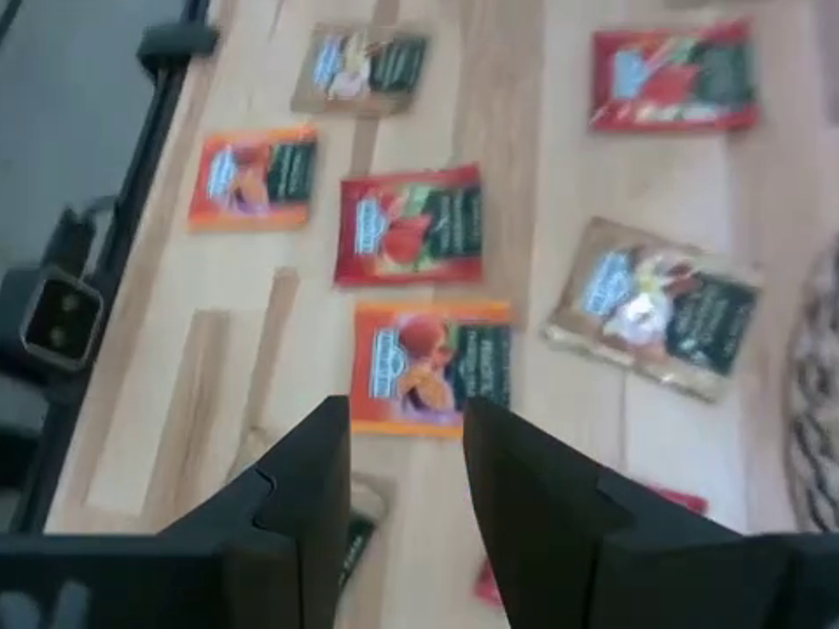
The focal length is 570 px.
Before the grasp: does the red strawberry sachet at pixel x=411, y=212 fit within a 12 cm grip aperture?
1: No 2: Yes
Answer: 2
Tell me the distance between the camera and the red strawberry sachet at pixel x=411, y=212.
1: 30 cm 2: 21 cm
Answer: 1
